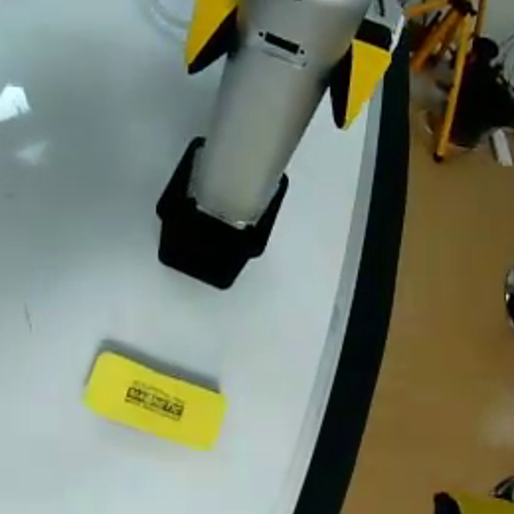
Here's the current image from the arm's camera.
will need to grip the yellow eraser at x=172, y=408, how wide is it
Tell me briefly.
About 0.045 m, judging by the image.

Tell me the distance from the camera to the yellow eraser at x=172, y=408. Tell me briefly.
0.318 m, roughly.

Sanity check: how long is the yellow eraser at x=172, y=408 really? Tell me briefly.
Somewhere around 0.110 m.

